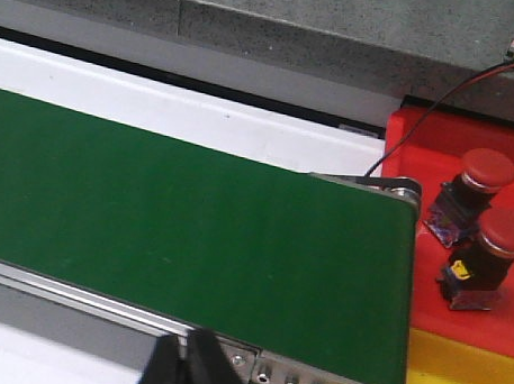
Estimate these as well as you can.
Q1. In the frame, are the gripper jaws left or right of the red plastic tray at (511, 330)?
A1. left

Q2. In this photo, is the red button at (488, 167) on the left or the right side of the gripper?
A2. right

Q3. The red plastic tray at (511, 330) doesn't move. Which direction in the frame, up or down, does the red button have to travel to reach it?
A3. down

